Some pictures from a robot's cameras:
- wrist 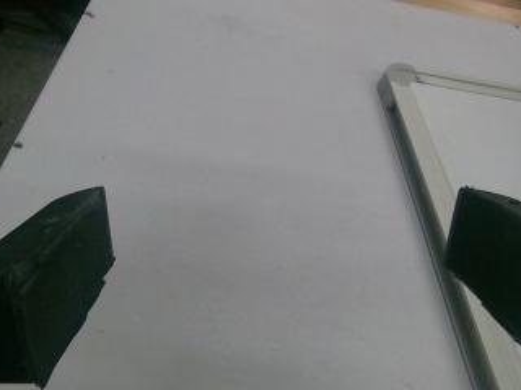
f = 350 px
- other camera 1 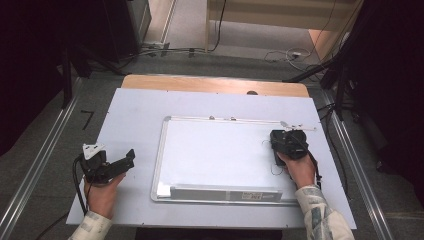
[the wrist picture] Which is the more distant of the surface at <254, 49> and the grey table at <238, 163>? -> the surface at <254, 49>
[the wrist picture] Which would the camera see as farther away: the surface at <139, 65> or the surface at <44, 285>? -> the surface at <139, 65>
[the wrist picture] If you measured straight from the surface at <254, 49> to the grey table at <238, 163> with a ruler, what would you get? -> 12.1cm
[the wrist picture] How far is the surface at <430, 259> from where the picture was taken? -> 19.7cm
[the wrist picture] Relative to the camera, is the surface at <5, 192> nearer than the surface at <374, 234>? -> yes
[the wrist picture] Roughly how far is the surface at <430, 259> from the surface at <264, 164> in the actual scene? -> 10.6cm
